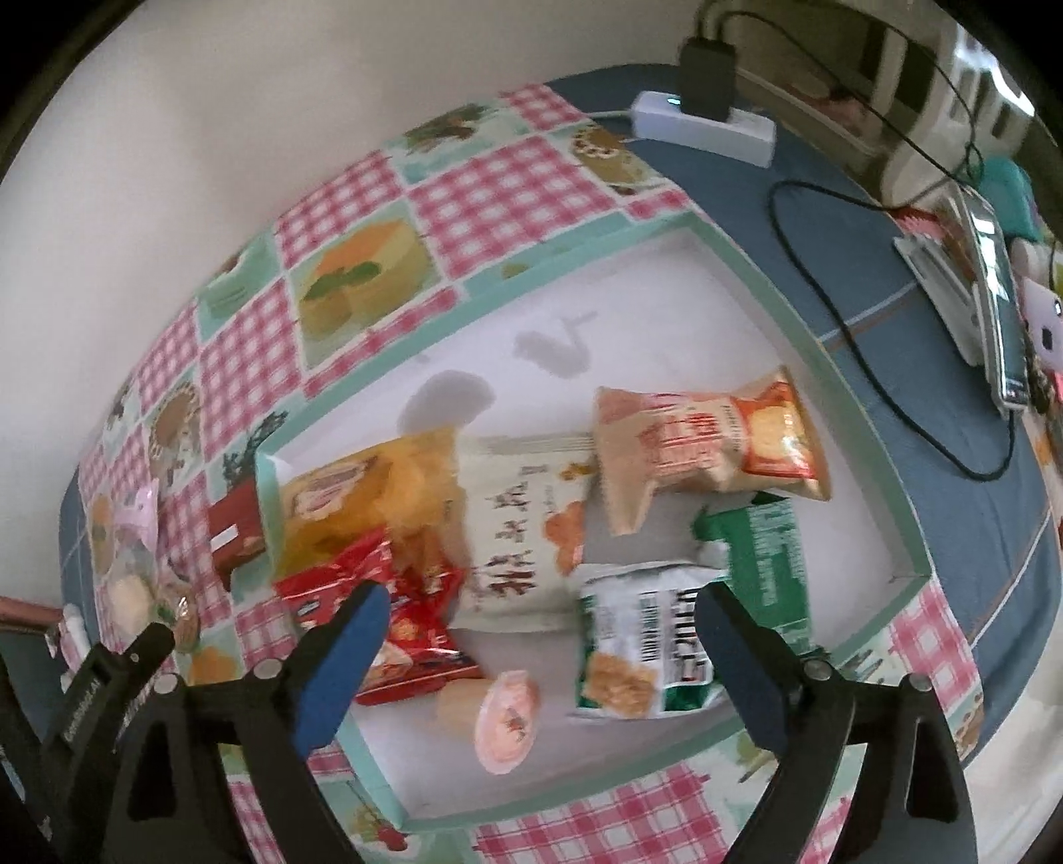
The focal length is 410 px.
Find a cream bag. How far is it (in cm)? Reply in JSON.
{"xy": [524, 532], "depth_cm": 16.1}
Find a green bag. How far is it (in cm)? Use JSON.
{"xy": [763, 558], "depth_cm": 13.7}
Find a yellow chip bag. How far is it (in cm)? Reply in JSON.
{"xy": [373, 492], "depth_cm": 15.6}
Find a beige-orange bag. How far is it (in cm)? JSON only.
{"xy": [698, 445], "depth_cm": 13.7}
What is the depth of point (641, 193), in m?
0.220
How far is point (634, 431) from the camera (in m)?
0.146
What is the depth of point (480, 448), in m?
0.185
